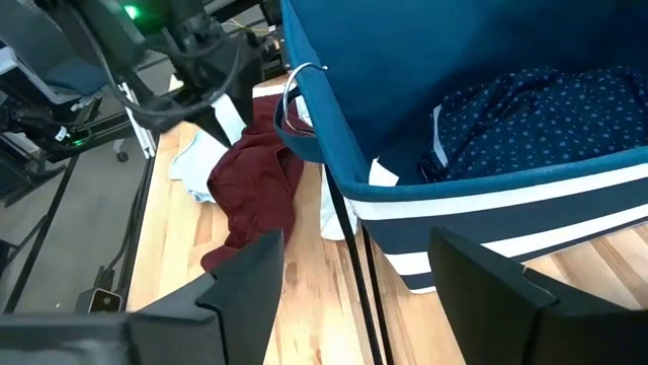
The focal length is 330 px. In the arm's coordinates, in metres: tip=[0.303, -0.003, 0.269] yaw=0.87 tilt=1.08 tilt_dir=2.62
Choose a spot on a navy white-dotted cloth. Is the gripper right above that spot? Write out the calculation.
Navy white-dotted cloth: pixel (527, 112)
Spot straight below the gripper: below the picture
Error right in the picture ~ 0.155 m
Error up in the picture ~ 0.235 m
Picture right, in the arm's axes = (cos(yaw), sin(yaw)) = (cos(0.87), sin(0.87)) = (0.645, 0.764)
Picture up, in the arm's axes = (-sin(yaw), cos(yaw)) = (-0.764, 0.645)
Move = error right * picture right + error up * picture up = 0.155 * (0.645, 0.764) + 0.235 * (-0.764, 0.645) = (-0.080, 0.270) m
Target = tip + move = (0.303, -0.003) + (-0.080, 0.270) = (0.223, 0.267) m
Length of the move = sqrt((-0.080)**2 + 0.270**2) = 0.282 m
Lined up (within 0.02 m)? 0.282 >= 0.02, so no
